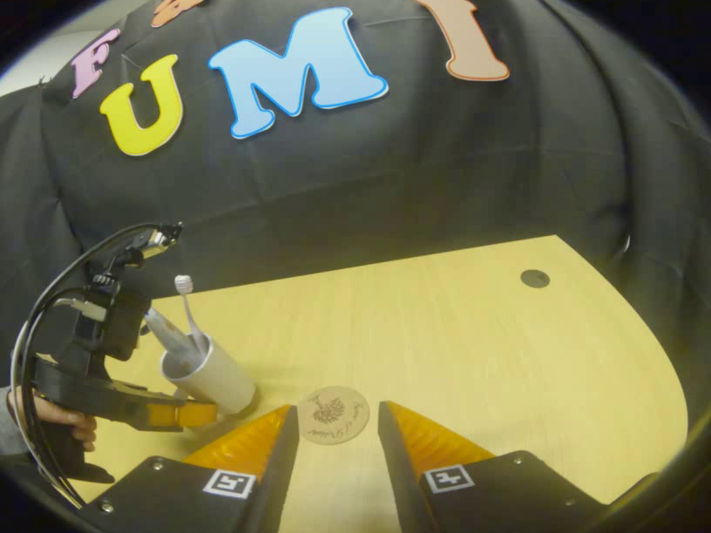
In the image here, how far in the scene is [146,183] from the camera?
0.598 m

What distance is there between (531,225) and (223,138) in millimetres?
751

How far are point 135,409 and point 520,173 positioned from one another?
740mm

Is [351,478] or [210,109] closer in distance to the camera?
[351,478]

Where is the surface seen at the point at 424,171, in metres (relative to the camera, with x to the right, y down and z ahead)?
(0.141, -0.218, 0.522)

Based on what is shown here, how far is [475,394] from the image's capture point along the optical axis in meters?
0.270

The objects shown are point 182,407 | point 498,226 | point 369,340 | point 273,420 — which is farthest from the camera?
point 498,226

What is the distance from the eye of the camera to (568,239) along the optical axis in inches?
21.61

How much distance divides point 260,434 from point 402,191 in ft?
1.769

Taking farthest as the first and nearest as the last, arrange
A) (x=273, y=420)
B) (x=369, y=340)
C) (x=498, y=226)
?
1. (x=498, y=226)
2. (x=369, y=340)
3. (x=273, y=420)

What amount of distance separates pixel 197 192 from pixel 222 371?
1.842ft

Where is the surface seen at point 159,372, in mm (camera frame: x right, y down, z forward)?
(-371, 225, 398)

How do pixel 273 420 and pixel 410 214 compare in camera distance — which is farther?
pixel 410 214

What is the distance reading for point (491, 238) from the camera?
22.96 inches

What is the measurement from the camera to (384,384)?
31.8 centimetres

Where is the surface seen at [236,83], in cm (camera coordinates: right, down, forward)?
(-25.7, -48.2, 46.1)

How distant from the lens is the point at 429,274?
516 mm

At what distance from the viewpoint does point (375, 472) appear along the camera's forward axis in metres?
0.210

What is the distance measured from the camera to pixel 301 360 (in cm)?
38.4

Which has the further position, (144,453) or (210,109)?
(210,109)

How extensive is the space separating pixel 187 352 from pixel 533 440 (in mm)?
391

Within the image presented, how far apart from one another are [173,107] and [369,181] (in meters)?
0.563

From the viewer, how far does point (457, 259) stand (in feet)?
1.769
